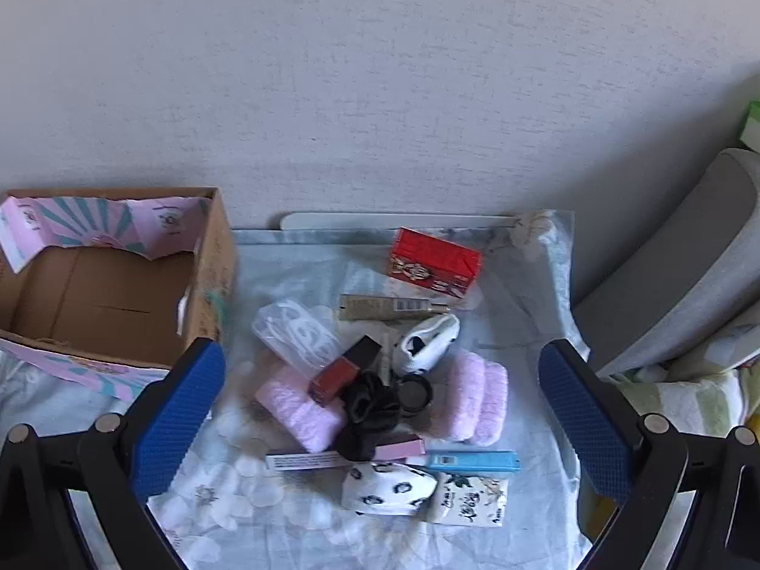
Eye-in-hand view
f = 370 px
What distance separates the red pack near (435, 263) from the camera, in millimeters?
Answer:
approx. 357 mm
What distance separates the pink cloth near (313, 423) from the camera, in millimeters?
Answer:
approx. 265 mm
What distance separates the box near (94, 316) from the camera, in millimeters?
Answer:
approx. 320 mm
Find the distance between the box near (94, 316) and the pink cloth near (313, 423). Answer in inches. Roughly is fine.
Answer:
approx. 11 in
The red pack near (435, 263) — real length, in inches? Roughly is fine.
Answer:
approx. 3 in
